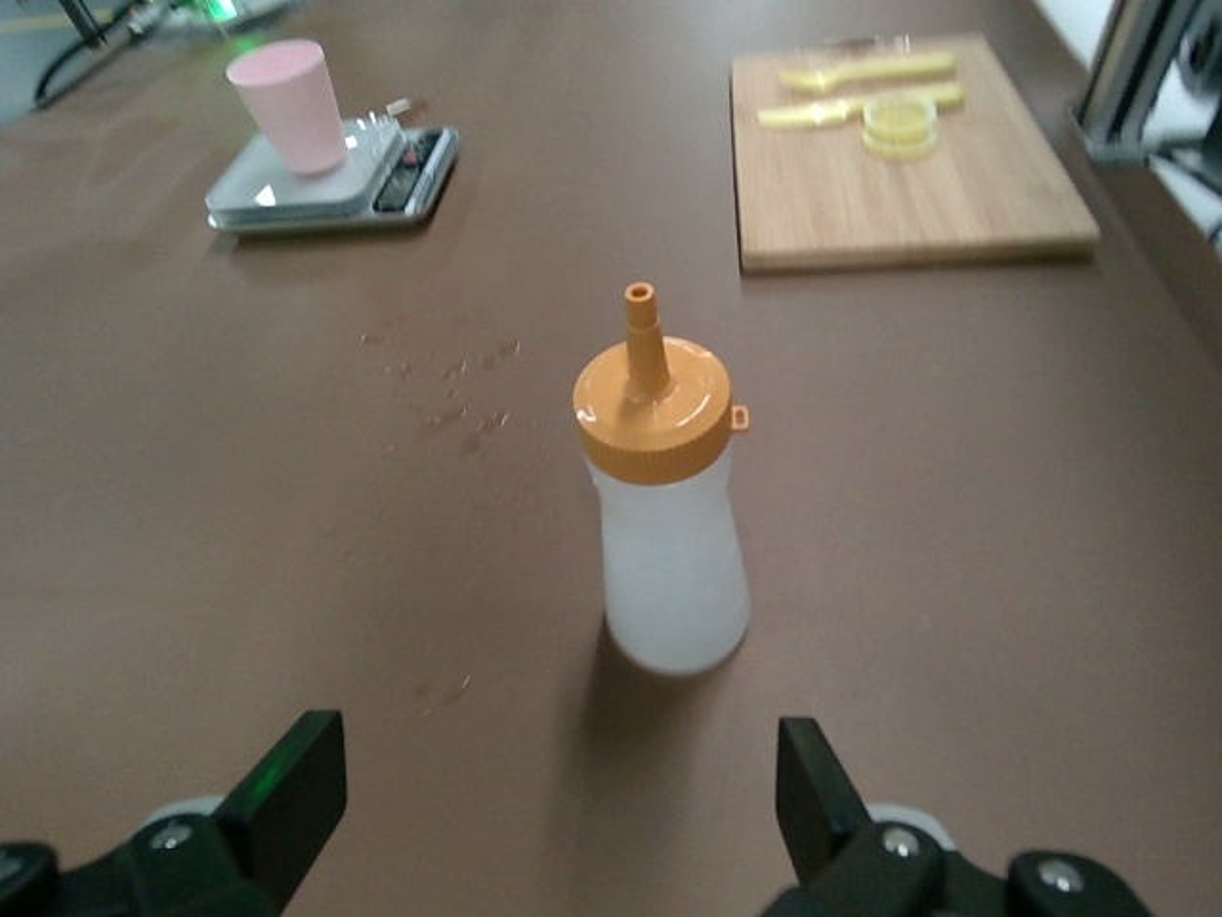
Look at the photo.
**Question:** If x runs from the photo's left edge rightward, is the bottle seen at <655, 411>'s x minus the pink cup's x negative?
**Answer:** no

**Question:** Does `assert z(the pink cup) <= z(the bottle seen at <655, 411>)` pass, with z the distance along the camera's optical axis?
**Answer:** no

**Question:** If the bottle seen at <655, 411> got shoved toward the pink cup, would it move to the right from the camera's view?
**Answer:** no

